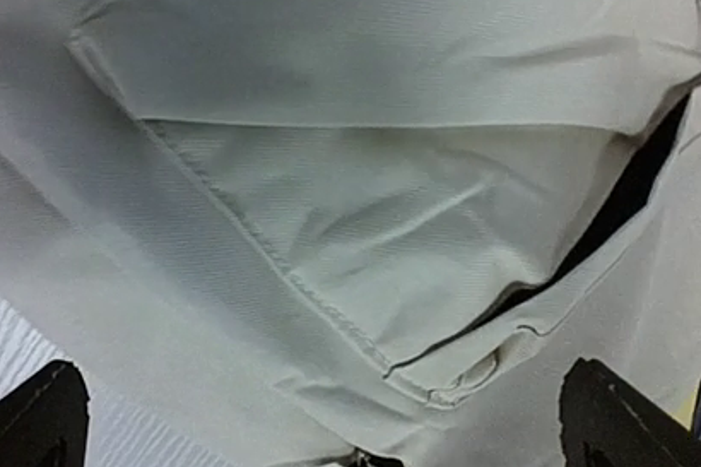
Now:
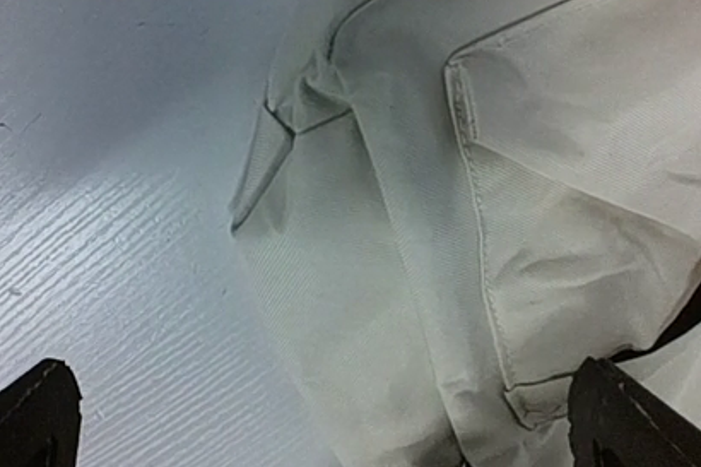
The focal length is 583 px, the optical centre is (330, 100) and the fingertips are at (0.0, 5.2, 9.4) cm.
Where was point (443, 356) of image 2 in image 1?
[250, 358]
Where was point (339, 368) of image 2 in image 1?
[162, 385]
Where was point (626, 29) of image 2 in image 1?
out of view
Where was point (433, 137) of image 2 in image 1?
[83, 130]
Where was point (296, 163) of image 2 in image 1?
out of view
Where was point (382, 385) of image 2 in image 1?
[215, 394]
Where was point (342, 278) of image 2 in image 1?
[86, 300]
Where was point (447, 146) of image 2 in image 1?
[111, 132]
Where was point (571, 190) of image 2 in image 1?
[341, 130]
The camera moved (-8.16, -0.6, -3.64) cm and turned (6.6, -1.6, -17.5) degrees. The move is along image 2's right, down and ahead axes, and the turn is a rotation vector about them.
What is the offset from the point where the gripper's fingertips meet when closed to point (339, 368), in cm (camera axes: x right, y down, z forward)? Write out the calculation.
Same point in image 1: (162, 385)
Lens distortion: too large to triangulate
Depth ≈ 19.3 cm
Right of the camera ≈ 0.3 cm
Down from the camera ≈ 9.6 cm
Offset = (right, down, depth) - fingertips = (0.3, 9.6, 19.3) - (0.0, 5.2, 9.4) = (0.3, 4.4, 9.9) cm
Would closing now pinch that exact spot? no
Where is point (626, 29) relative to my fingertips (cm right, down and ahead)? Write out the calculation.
Same point in image 1: out of view, so can't triangulate
Depth ≈ 17.3 cm
Right of the camera ≈ 9.7 cm
Down from the camera ≈ -2.3 cm
Offset = (right, down, depth) - fingertips = (9.7, -2.3, 17.3) - (0.0, 5.2, 9.4) = (9.7, -7.5, 7.9) cm
Would closing now pinch that exact spot? no
